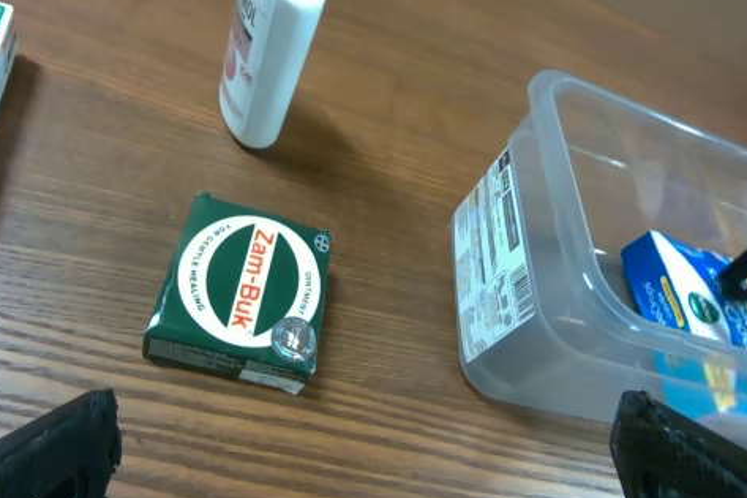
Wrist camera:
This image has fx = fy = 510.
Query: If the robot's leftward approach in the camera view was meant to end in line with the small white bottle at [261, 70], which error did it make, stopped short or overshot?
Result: stopped short
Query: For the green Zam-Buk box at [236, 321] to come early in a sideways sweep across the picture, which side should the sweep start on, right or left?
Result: left
